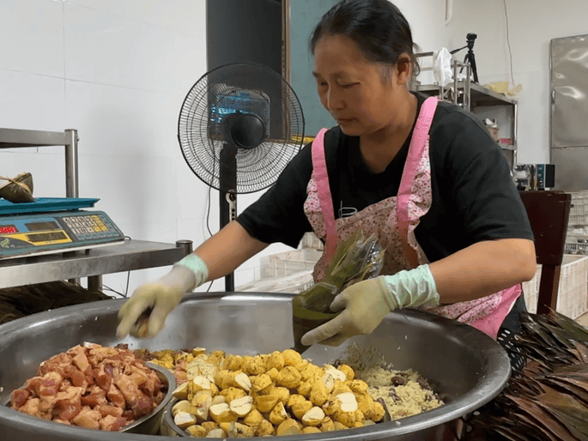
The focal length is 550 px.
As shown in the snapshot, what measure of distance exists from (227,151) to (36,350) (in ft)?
4.83

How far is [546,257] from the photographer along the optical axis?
1.85 m

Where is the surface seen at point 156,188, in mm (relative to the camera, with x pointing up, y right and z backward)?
(166, -705, -2805)

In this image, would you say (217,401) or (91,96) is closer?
(217,401)

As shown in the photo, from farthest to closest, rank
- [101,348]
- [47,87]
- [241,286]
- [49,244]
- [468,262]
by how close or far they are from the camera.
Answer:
[241,286] > [47,87] > [49,244] > [468,262] > [101,348]

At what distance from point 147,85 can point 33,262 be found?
1592mm

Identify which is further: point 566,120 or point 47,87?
point 566,120

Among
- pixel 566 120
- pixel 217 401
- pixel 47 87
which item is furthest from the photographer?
pixel 566 120

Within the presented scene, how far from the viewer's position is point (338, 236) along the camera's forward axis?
1.49 m

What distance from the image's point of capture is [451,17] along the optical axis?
6.49 meters

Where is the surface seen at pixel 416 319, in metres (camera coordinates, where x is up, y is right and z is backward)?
(-0.19, 0.23, -1.06)

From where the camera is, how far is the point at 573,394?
0.71m

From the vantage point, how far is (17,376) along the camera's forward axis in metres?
0.95

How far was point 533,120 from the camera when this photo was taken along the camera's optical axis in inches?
270

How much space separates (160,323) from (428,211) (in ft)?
2.30

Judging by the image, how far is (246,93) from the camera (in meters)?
2.36

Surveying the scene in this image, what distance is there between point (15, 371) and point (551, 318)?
1.02 metres

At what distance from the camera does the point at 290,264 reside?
3.57 meters

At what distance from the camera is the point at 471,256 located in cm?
114

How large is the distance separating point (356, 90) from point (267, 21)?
4197 millimetres

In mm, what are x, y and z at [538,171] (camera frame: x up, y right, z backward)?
(538, 2649, -6052)

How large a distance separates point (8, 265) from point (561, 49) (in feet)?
22.5

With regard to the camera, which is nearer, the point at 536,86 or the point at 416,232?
the point at 416,232
